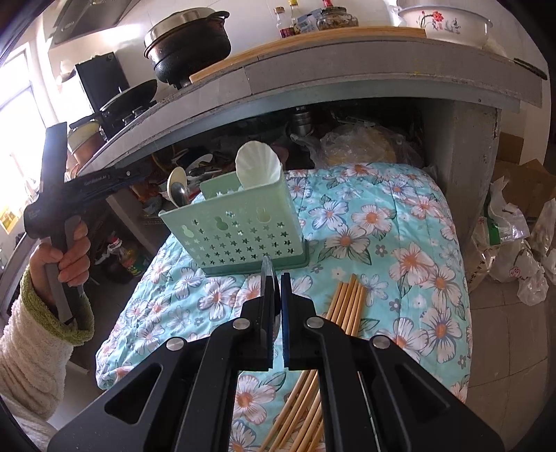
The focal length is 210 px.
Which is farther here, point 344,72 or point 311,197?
point 311,197

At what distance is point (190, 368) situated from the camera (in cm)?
6.2

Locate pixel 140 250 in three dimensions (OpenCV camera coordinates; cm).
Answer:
(-82.8, 12.4, 112.1)

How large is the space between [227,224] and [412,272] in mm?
249

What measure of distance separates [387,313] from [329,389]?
0.679 feet

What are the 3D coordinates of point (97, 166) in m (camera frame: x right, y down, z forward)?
(-0.729, -0.261, 0.618)

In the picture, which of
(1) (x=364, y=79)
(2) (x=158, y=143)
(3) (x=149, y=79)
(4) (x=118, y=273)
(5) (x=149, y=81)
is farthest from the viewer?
(4) (x=118, y=273)

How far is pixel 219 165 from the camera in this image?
75.4 cm

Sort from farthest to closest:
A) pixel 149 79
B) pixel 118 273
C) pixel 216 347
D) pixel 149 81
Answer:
pixel 118 273, pixel 149 79, pixel 149 81, pixel 216 347

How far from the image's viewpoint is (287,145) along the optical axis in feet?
2.604

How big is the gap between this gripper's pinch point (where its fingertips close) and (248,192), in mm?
139

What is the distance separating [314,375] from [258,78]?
0.439 meters

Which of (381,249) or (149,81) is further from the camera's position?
(149,81)

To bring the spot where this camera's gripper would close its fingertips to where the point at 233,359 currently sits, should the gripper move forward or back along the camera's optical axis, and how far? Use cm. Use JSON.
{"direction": "back", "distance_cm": 6.6}

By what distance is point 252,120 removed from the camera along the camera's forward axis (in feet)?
2.503

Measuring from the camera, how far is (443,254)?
22.9 centimetres

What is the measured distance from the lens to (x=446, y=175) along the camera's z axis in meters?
0.366

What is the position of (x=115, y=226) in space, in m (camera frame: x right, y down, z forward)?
(-1.121, -0.021, 1.196)

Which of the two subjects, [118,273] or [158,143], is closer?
[158,143]

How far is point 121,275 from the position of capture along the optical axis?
1123 mm

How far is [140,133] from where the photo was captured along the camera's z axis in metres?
0.451

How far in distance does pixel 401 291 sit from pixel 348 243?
10.9cm

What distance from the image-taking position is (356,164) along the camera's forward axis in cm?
46.2

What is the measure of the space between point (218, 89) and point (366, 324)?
1.460 ft

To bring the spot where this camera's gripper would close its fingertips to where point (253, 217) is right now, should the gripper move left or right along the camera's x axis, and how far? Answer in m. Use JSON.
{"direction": "left", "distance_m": 0.029}

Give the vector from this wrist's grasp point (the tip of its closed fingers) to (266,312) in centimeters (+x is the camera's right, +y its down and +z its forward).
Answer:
(-0.5, -0.1, -4.2)
